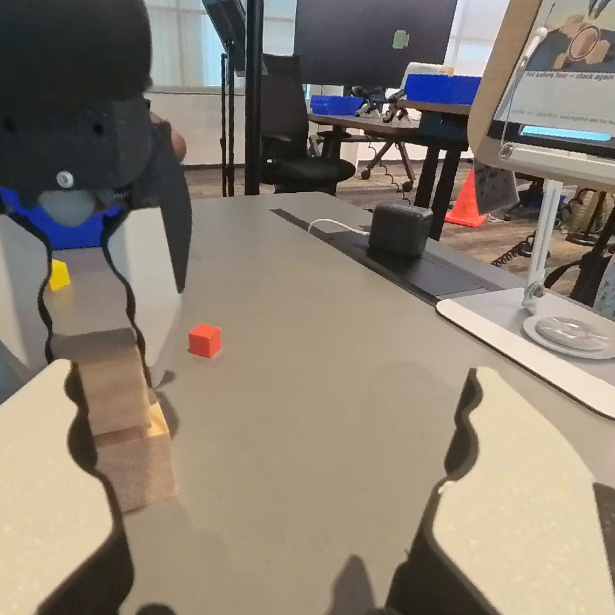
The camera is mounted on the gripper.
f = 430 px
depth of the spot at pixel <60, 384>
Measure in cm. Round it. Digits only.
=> 10
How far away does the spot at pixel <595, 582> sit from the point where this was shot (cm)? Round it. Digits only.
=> 6
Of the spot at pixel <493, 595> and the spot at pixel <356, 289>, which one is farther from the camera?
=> spot at pixel <356, 289>
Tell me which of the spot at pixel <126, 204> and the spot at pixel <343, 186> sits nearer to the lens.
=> spot at pixel <126, 204>
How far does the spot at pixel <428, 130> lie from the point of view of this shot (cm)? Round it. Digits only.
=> 228
